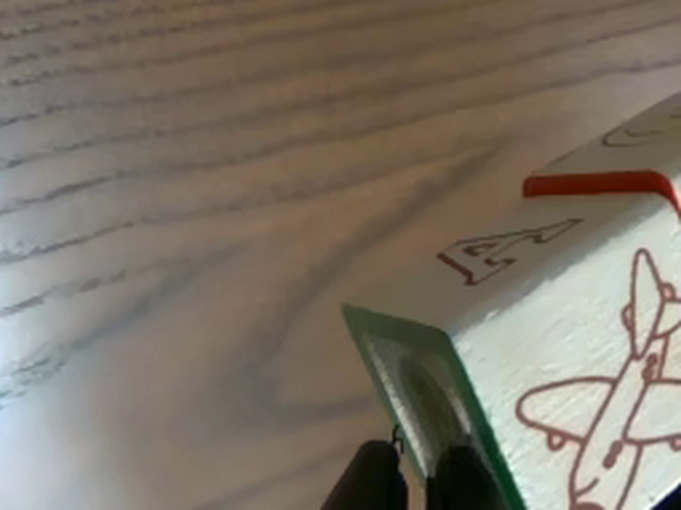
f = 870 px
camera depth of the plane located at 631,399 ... 8.9 cm.
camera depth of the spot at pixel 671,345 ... 9.0 cm.
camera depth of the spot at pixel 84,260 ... 17.4 cm.
